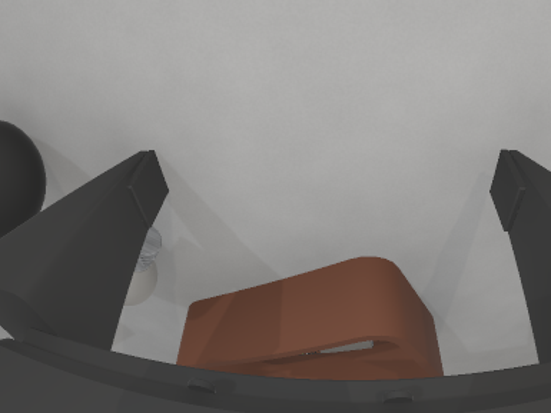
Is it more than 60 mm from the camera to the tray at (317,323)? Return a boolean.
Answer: true
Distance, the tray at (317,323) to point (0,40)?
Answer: 149 mm
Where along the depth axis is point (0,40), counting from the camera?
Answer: 102 mm
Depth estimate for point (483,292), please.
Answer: 166 mm
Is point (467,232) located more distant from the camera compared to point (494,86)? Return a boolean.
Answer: true
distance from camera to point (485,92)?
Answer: 95 mm
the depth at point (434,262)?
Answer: 151 mm
